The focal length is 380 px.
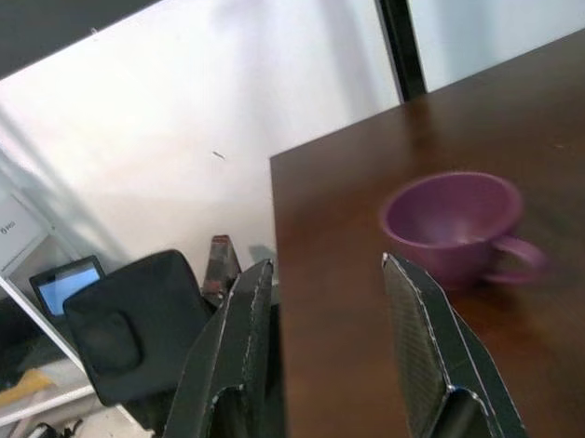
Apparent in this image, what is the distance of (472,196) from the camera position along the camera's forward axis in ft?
0.942

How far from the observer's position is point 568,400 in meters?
0.194

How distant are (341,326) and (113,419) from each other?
3.766 feet

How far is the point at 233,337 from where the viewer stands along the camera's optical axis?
0.075 metres

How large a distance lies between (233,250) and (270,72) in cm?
46.7

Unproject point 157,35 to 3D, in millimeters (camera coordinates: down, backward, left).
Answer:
(-407, -842, 298)

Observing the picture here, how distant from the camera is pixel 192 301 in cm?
84.4

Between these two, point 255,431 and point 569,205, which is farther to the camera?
point 569,205

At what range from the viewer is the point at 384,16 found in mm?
719

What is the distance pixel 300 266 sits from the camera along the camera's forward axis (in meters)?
0.372

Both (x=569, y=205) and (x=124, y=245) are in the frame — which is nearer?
(x=569, y=205)

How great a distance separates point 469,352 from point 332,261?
0.942 feet

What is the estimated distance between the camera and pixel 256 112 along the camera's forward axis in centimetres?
93.4

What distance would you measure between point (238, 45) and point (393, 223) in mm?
726

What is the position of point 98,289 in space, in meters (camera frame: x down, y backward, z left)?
(0.170, -0.914, 0.466)

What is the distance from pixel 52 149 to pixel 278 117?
22.56 inches

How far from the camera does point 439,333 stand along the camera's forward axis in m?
0.074

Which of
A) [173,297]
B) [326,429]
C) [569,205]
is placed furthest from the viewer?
[173,297]

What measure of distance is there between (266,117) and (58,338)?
29.53 inches

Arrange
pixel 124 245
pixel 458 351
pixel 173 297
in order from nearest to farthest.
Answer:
pixel 458 351
pixel 173 297
pixel 124 245

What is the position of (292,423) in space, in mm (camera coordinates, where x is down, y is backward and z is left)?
(132, -243, 0)

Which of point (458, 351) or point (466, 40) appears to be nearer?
point (458, 351)

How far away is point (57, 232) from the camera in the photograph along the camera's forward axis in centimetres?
107.1
